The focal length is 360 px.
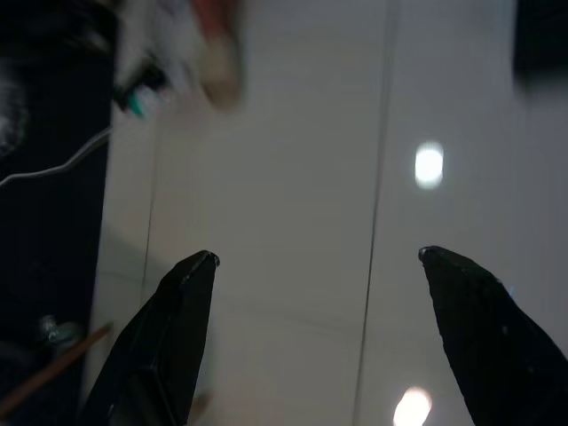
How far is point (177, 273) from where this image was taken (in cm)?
9.3

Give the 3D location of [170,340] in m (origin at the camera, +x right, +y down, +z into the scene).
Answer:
(-0.024, 0.027, 0.075)

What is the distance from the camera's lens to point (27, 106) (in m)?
1.102

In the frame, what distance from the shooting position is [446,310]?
0.096 m

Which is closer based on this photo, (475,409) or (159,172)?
(475,409)

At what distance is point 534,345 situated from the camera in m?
0.070

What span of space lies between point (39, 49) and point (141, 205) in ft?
1.675

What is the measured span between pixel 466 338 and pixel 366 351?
26.20 inches

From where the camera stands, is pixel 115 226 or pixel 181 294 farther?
pixel 115 226

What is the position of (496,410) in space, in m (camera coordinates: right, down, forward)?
(0.043, 0.041, 0.074)

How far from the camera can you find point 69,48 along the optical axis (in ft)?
2.964

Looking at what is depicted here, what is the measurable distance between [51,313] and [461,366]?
3.848 ft

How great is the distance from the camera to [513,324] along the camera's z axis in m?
0.074

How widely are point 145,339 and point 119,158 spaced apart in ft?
3.090

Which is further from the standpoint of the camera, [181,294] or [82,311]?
[82,311]

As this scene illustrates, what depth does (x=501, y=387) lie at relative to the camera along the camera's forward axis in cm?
7.2

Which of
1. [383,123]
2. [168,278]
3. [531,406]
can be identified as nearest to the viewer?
[531,406]

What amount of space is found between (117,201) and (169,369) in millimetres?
923

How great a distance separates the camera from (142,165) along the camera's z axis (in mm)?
872

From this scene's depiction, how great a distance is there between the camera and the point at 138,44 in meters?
0.825

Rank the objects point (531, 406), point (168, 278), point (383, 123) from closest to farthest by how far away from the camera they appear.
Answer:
point (531, 406) < point (168, 278) < point (383, 123)

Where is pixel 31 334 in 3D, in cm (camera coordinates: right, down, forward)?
(-74.7, 35.5, 104.8)
